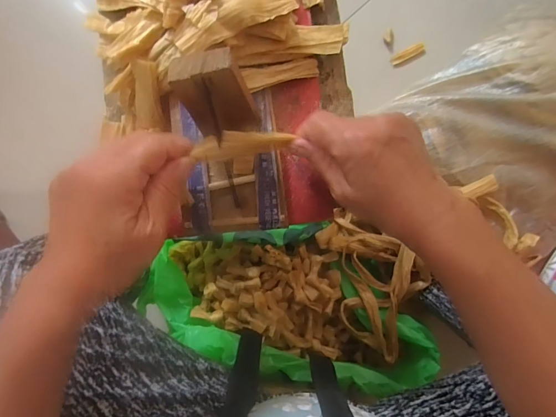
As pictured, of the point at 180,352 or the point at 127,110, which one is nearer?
the point at 127,110

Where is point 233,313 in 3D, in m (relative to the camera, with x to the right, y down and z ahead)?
(-0.072, 0.167, 0.547)

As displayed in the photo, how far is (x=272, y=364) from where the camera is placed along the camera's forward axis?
48.2 cm

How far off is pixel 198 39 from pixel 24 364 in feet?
0.782

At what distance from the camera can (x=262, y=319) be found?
54.7 cm

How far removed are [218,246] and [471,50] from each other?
586mm

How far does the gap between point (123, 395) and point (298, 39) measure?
1.145 ft

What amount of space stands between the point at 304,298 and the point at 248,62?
393 mm

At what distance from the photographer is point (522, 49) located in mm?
567

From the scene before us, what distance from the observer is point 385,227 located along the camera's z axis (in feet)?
0.783

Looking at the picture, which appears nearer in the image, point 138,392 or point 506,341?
point 506,341

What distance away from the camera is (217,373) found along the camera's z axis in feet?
1.299

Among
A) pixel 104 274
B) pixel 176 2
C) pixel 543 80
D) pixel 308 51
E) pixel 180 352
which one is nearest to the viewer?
pixel 104 274

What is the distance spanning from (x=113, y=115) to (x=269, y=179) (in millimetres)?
168

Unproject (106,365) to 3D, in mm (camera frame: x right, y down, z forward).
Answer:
(-158, 144, 313)

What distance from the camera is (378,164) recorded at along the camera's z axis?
22.2 cm

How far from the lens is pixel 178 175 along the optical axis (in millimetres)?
232

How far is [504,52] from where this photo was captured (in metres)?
0.583

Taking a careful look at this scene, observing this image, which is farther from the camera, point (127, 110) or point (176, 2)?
point (127, 110)

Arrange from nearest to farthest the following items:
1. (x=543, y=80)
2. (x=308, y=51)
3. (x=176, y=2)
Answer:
1. (x=176, y=2)
2. (x=308, y=51)
3. (x=543, y=80)

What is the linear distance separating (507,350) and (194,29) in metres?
0.311

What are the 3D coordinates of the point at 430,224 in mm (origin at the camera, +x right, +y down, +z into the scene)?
(100, 11, 224)

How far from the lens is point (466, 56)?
2.068 ft
